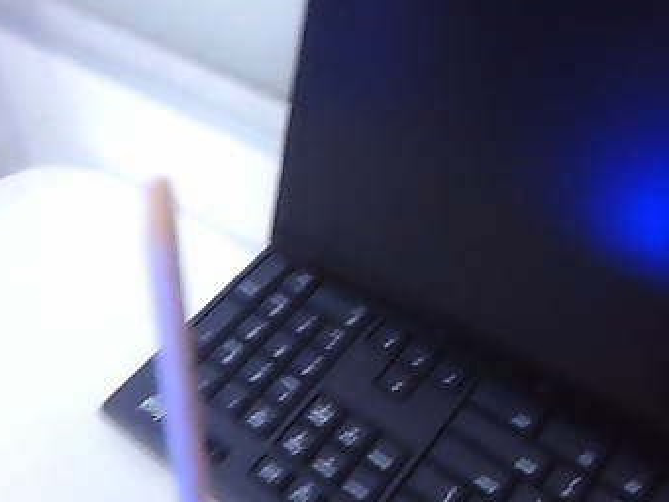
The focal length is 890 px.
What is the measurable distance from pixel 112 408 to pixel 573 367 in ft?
0.761

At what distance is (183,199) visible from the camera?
0.633 meters

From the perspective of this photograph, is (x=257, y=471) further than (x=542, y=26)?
Yes

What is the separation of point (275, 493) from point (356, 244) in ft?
0.421

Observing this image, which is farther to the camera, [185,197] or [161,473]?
[185,197]

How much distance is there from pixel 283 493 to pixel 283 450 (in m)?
0.022

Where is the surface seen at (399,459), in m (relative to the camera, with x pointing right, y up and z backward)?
(0.031, -0.102, -0.432)

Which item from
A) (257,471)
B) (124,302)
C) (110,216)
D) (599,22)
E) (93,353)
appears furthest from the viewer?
(110,216)

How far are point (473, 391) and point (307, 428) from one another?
0.088 meters

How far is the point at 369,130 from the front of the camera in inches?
16.42

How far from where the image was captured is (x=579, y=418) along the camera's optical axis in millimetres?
444

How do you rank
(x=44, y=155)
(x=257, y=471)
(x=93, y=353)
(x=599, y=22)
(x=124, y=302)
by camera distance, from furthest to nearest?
(x=44, y=155)
(x=124, y=302)
(x=93, y=353)
(x=257, y=471)
(x=599, y=22)

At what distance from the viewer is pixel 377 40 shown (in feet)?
1.293

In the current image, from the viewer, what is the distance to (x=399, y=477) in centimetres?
42.6

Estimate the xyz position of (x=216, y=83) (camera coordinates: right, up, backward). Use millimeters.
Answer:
(-77, 110, -584)

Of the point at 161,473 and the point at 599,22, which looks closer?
the point at 599,22

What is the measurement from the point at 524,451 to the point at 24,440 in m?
0.248

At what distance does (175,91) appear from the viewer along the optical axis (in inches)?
23.65

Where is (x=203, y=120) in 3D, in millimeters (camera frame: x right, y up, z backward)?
(-87, 87, -595)

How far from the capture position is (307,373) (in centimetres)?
46.7

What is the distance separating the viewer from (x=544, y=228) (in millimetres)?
386

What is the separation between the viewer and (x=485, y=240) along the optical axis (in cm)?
40.6

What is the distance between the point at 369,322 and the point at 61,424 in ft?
0.557
